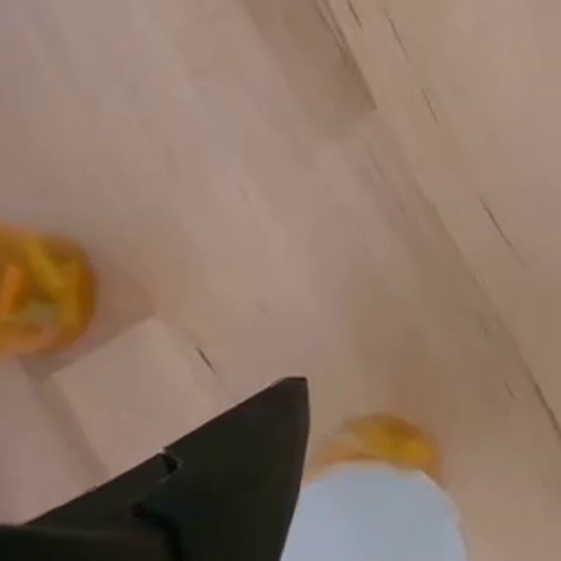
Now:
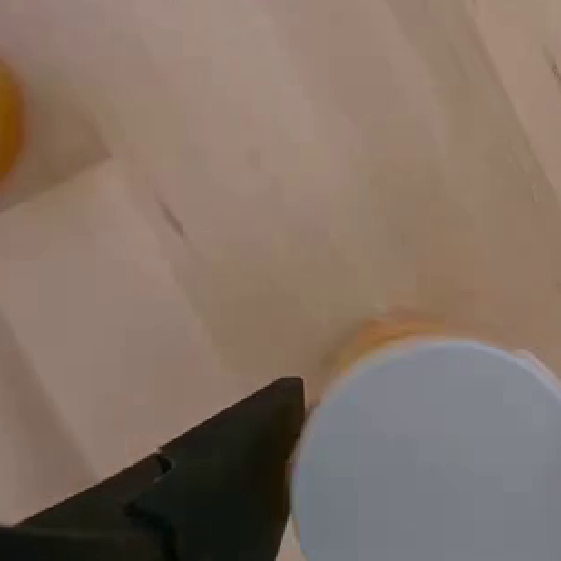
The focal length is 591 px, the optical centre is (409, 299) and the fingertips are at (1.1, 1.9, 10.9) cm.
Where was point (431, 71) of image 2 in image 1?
[391, 226]
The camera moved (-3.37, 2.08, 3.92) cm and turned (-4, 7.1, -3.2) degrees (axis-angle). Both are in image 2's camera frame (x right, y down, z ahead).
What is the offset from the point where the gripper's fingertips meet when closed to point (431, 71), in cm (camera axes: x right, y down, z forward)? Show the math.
Match in image 1: (391, 226)
Lens distortion: small
Without the rotation = (391, 226) rotated by (4, -7.1, 3.2) degrees = (322, 180)
Disparity in x = 322 - 431 = -109 px
Pixels from centre = 322 - 409 = -87 px
Depth = (focal length · move right - pixels from centre · move ahead) / disparity = (591 · (-3.37) - (-87) · 3.92) / (-109) = (-1991.67 - (-341.04)) / (-109) = -1650.63 / (-109) = 15.1 cm
Right of the camera = (x - centre x) · depth / focal length = (431 - 409) · 15.1 / 591 = 0.6 cm
Down from the camera = (y - centre y) · depth / focal length = (71 - 299) · 15.1 / 591 = -5.8 cm
Offset = (right, down, depth) - fingertips = (0.6, -5.8, 15.1) - (1.1, 1.9, 10.9) = (-0.5, -7.7, 4.2) cm
If I closed now, would that point be between the fingertips? no
